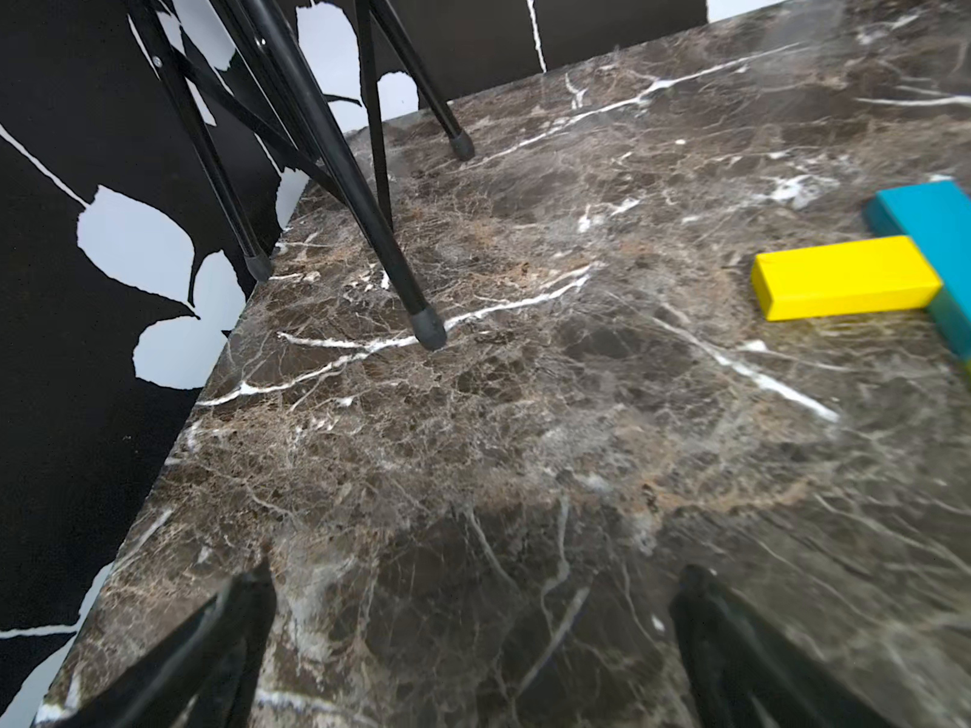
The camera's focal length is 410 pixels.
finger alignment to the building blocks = 171 millimetres to the right / 31 millimetres up
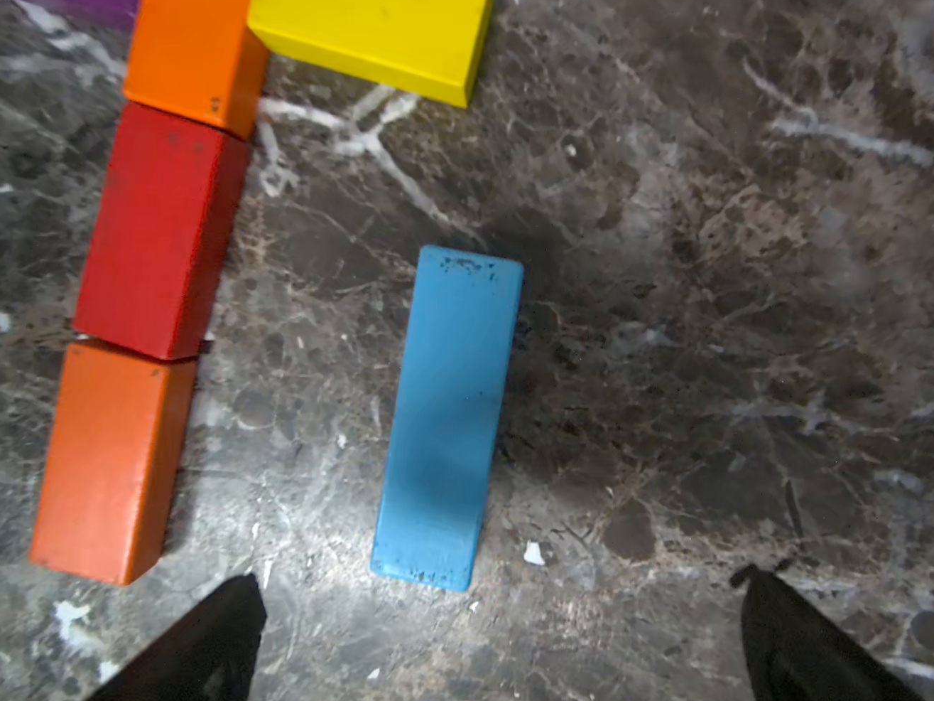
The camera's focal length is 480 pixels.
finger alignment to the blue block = 13 millimetres to the left / 9 millimetres up
